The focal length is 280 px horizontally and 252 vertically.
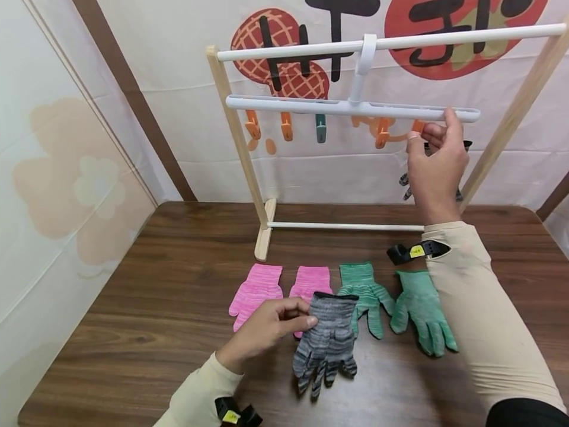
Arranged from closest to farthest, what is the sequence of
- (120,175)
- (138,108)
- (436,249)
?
(436,249) → (138,108) → (120,175)

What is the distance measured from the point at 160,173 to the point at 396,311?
69.6 centimetres

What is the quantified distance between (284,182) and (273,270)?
0.262 meters

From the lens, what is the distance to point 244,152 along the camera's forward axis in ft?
1.691

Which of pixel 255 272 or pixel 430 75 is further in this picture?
pixel 255 272

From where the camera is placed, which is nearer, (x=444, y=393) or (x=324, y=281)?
(x=444, y=393)

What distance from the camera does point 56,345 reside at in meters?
0.548

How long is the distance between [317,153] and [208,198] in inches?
13.91

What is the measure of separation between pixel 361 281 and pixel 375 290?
34mm

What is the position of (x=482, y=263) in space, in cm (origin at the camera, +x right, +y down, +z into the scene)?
(23.7, 6.7, 34.4)

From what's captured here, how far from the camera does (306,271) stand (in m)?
0.620

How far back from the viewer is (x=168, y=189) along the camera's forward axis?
2.721 ft

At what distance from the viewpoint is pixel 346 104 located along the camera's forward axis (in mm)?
418

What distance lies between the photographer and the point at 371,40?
34.7 cm

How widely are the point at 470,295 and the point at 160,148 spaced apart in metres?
0.700

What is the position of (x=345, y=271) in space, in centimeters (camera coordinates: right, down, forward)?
(13.2, 13.8, 61.6)

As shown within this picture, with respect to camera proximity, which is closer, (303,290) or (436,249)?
(436,249)

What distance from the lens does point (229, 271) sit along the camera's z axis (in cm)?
64.5

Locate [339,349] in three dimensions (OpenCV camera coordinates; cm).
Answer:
(8.3, 22.9, 43.3)

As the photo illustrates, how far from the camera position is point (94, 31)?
0.512 m

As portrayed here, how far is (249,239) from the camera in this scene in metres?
0.722

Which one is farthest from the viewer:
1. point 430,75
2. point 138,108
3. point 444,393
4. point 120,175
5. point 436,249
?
point 120,175

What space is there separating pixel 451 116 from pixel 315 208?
1.379 feet
